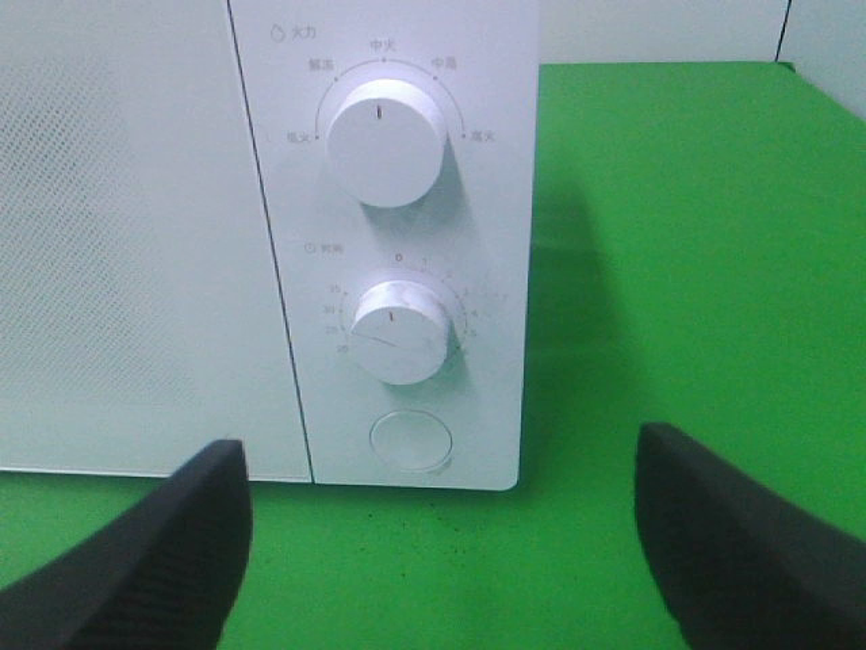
Someone directly behind the camera, looking where it looks, wants to face the microwave at (265,199). Should they turn left or right?
left

Which half of a mirrored copy of this photo contains the part of the microwave at (265,199), right or left?
right

